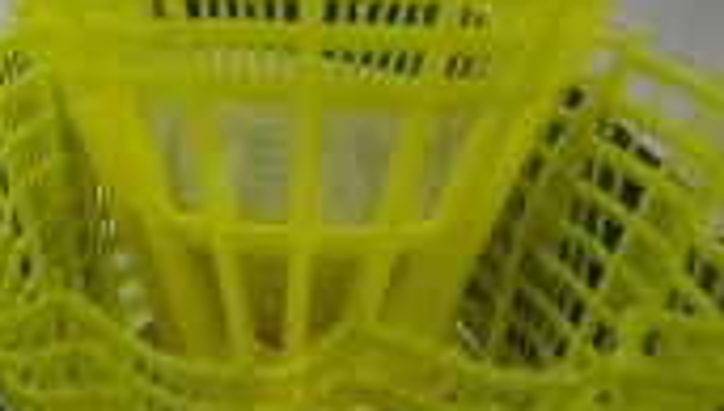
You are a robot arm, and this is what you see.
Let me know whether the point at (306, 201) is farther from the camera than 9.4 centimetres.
no
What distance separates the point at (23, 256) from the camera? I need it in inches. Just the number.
3.2
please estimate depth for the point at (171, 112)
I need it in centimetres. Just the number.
6.6
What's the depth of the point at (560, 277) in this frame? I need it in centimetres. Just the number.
9.4
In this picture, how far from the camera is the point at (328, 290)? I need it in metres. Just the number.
0.074
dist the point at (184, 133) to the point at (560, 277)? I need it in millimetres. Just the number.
44
